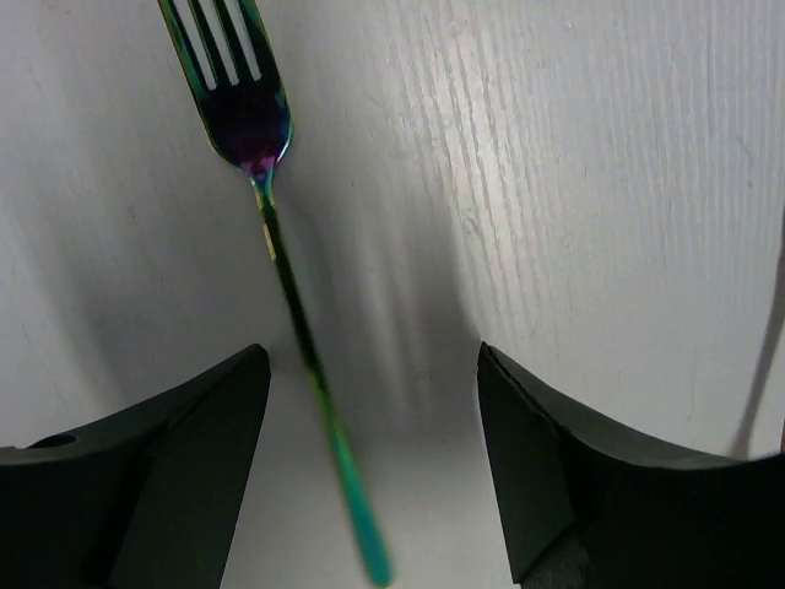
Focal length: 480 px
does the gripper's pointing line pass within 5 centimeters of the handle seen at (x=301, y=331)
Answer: yes
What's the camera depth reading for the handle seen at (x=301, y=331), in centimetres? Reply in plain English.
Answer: The image puts the handle seen at (x=301, y=331) at a depth of 14.8 centimeters.
